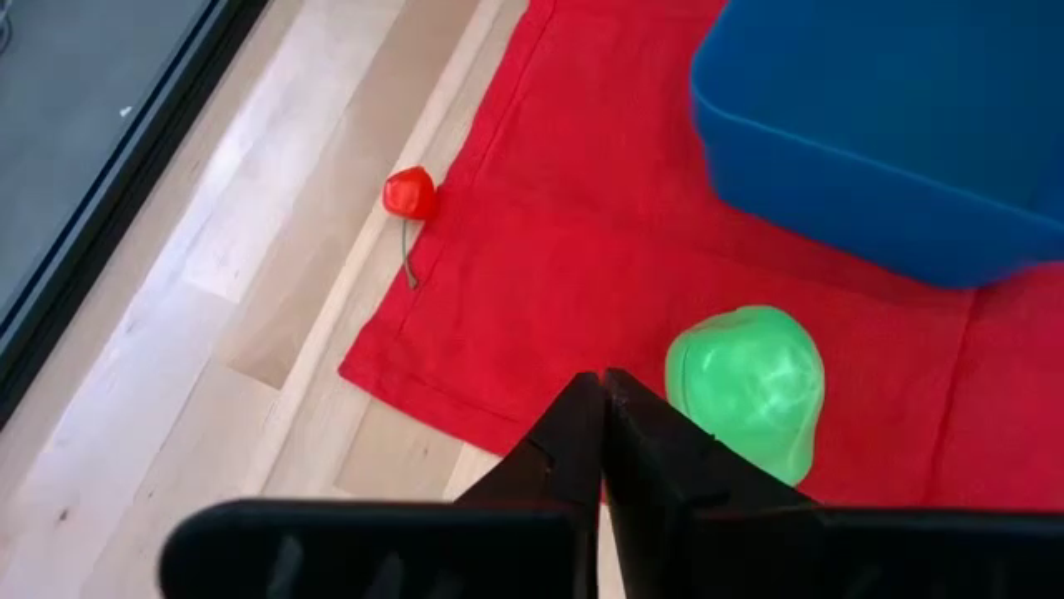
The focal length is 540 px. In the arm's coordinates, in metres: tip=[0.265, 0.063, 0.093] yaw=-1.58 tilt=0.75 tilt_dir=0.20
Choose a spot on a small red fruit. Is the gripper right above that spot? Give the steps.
Small red fruit: at (408, 193)
Spot straight below the gripper: (617, 455)
Gap right in the image ~ -0.084 m
Gap up in the image ~ 0.113 m
Image right, in the arm's axes = (cos(yaw), sin(yaw)) = (cos(-1.58), sin(-1.58)) = (-0.009, -1.000)
Image up, in the arm's axes = (-sin(yaw), cos(yaw)) = (1.000, -0.009)
Move = gap right * image right + gap up * image up = -0.084 * (-0.009, -1.000) + 0.113 * (1.000, -0.009) = (0.114, 0.083) m
Goal = tip + move = (0.265, 0.063) + (0.114, 0.083) = (0.379, 0.146) m
Length of the move = sqrt(0.114**2 + 0.083**2) = 0.141 m
Lined up (within 0.02 m)? 0.141 >= 0.02, so no
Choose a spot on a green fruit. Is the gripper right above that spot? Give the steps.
Green fruit: at (752, 386)
Spot straight below the gripper: (617, 455)
Gap right in the image ~ 0.044 m
Gap up in the image ~ 0.013 m
Image right, in the arm's axes = (cos(yaw), sin(yaw)) = (cos(-1.58), sin(-1.58)) = (-0.009, -1.000)
Image up, in the arm's axes = (-sin(yaw), cos(yaw)) = (1.000, -0.009)
Move = gap right * image right + gap up * image up = 0.044 * (-0.009, -1.000) + 0.013 * (1.000, -0.009) = (0.013, -0.044) m
Goal = tip + move = (0.265, 0.063) + (0.013, -0.044) = (0.278, 0.019) m
Length of the move = sqrt(0.013**2 + (-0.044)**2) = 0.046 m
Lined up (within 0.02 m)? 0.046 >= 0.02, so no
